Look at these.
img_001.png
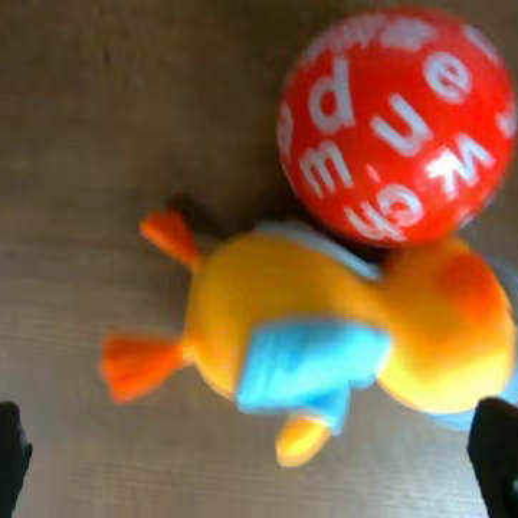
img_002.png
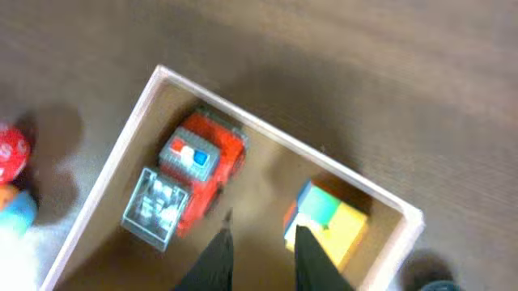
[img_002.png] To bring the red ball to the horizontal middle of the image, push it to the right.
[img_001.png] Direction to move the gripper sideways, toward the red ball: right.
